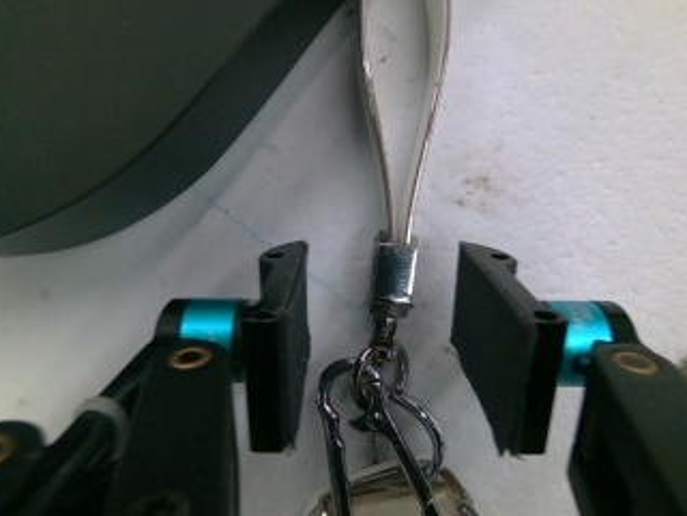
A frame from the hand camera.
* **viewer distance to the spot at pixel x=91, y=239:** 111 millimeters.
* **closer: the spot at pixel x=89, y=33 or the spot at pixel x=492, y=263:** The spot at pixel x=492, y=263.
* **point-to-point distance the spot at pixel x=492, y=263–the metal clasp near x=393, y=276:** 23 millimeters.
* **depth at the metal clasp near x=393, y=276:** 101 millimeters.
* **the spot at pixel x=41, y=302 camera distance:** 115 millimeters.
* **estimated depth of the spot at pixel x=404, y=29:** 118 millimeters.
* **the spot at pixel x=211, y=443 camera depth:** 53 millimeters.
